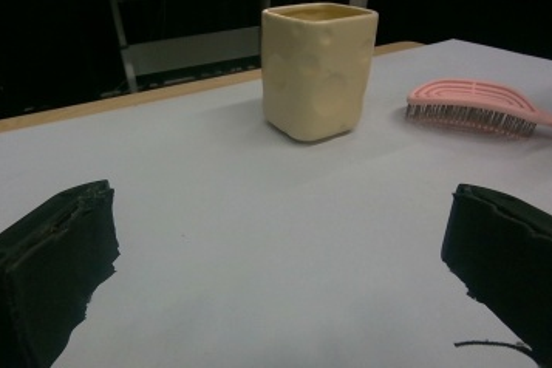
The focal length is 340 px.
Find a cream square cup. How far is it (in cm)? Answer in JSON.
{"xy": [316, 34], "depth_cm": 26.4}
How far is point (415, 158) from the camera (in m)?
0.303
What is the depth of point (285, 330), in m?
0.174
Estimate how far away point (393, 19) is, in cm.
131.0
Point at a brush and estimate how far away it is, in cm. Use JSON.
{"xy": [464, 104], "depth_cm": 33.4}
